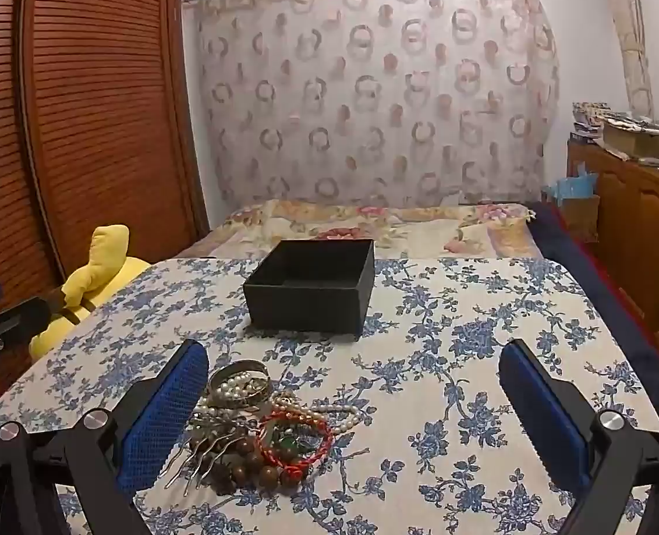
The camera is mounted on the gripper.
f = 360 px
<question>Please tell me the depth of the spot at pixel 269,34 as seen from the camera. [m]</question>
<answer>Approximately 1.92 m.</answer>
<question>Work out how far the spot at pixel 629,146 is from the spot at pixel 344,194. [m]</question>
<answer>Roughly 1.74 m in a straight line.</answer>
<question>Need to know the nearer one: the spot at pixel 162,62 or the spot at pixel 283,163.</question>
<answer>That's the spot at pixel 162,62.</answer>
<question>Estimate, in the real 3D scene, the distance from the spot at pixel 499,430 to the spot at pixel 269,34. [m]</question>
<answer>2.39 m</answer>
<question>Assess if the spot at pixel 529,87 is at a larger distance from the camera than the spot at pixel 629,146.</question>
<answer>Yes.</answer>
<question>How much distance separates the camera from the spot at pixel 344,194? [m]</question>
<answer>Looks like 2.31 m.</answer>
<question>i need the depth for the spot at pixel 499,430
[m]</question>
<answer>Depth: 0.24 m.</answer>
